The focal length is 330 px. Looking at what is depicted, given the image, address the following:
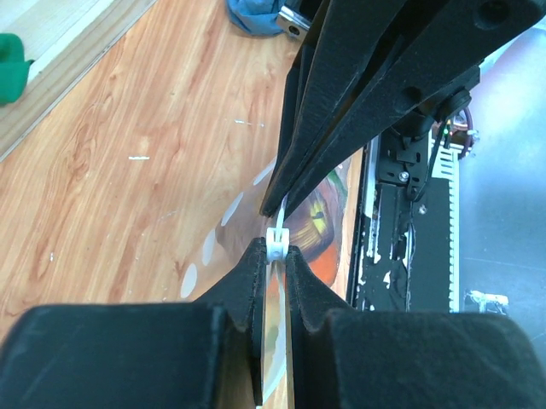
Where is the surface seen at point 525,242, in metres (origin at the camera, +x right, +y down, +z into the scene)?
(0.335, 0.047, 0.445)

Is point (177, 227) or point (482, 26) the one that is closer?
point (482, 26)

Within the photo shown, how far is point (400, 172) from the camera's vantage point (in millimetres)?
454

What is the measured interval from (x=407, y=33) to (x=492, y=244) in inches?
17.07

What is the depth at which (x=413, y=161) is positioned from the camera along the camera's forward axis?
0.458 m

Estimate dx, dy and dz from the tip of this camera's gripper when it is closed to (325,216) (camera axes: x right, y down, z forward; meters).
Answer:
(0.031, -0.013, 0.066)

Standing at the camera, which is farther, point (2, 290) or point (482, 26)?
point (2, 290)

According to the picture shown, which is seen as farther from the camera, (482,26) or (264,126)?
(264,126)

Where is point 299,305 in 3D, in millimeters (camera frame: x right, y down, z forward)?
(5, 23, 79)

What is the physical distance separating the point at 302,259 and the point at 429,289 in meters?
0.352

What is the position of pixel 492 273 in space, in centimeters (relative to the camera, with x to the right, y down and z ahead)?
(27.8, 8.6, 42.7)

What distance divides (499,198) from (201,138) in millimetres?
423

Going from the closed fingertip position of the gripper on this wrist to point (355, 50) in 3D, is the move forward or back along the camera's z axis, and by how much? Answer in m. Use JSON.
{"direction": "back", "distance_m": 0.045}

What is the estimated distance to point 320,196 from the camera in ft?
0.682

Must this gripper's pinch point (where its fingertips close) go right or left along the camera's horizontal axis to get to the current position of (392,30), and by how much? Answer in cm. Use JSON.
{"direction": "right", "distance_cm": 3.5}

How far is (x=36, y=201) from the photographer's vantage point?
40.7 centimetres

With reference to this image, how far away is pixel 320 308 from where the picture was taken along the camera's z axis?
7.7 centimetres

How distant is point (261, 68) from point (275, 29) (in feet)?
0.226

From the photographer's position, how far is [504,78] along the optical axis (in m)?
0.532

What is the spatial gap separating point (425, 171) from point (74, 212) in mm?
460

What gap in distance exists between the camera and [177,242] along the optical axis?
40.7cm

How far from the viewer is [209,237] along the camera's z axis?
41.0cm

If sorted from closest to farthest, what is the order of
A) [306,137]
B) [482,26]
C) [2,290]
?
[482,26]
[306,137]
[2,290]

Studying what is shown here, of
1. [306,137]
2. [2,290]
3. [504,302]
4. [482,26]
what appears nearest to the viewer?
[482,26]

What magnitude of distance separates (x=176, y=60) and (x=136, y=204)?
22.7 cm

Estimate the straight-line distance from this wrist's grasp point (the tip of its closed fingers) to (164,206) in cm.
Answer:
30.6

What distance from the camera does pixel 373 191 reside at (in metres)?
0.453
